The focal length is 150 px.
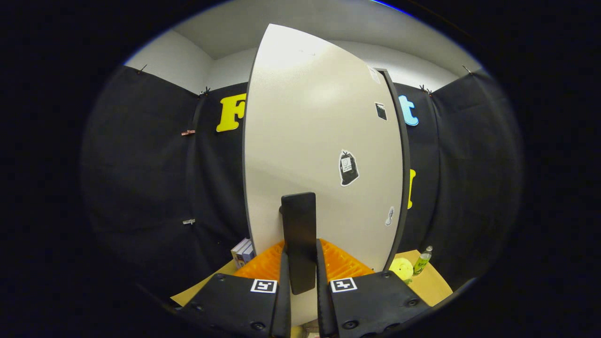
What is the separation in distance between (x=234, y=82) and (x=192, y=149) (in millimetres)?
675

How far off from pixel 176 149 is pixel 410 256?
64.96 inches

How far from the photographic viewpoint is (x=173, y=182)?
0.714 meters

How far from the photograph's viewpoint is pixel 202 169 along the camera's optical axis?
0.849 m

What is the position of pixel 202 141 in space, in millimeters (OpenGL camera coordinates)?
(-690, 265, -856)

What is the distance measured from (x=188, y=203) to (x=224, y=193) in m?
0.306

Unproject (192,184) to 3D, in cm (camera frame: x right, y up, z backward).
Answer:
(-74.8, -7.0, -83.0)

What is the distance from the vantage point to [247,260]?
482 mm

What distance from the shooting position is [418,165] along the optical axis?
0.736 m

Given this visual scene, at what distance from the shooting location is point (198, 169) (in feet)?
2.776

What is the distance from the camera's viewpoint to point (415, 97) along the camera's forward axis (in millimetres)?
704

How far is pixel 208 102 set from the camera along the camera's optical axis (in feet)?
2.907

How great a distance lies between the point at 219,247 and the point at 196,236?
0.187m

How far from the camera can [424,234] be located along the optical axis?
73.2 cm

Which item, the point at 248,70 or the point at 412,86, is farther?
the point at 248,70

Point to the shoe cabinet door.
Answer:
[310, 141]
